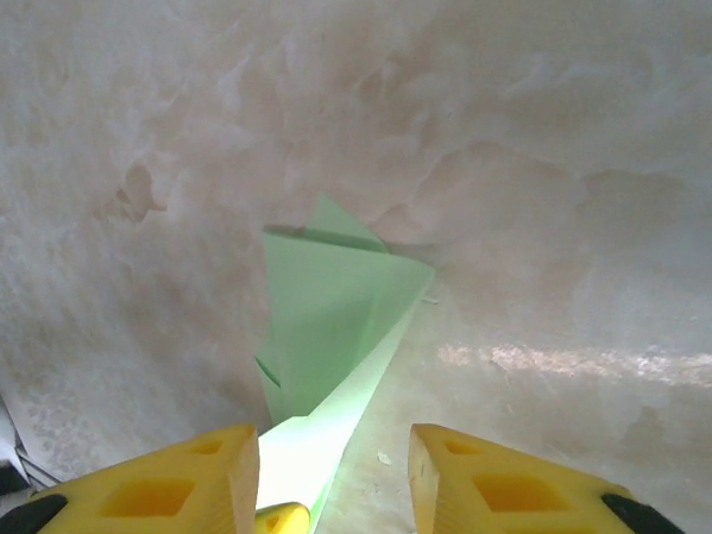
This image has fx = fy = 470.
**Is the gripper's aim off the paper seen at (346, 295) by no more than 3 cm? Reply YES or NO.**
YES

**What's the depth of the paper seen at (346, 295) in this frame? A rough figure will do.**
approx. 18 cm

